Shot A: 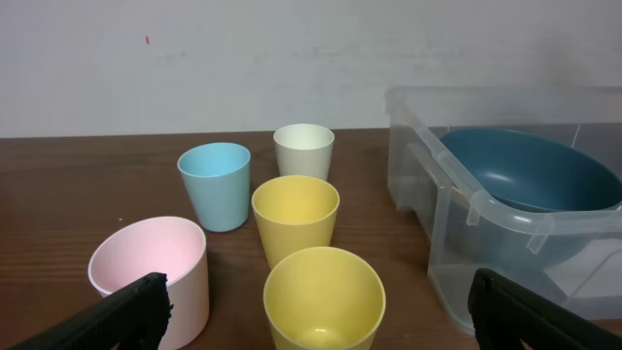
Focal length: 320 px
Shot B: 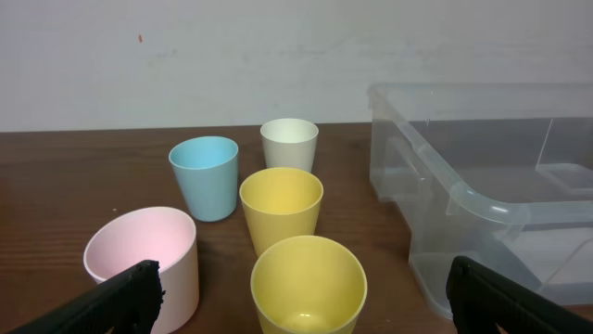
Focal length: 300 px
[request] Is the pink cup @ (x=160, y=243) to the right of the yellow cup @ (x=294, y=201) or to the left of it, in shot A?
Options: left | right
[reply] left
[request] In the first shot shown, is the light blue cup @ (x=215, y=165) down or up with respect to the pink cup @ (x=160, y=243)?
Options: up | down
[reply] up
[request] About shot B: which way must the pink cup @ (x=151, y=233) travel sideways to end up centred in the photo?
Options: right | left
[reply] right
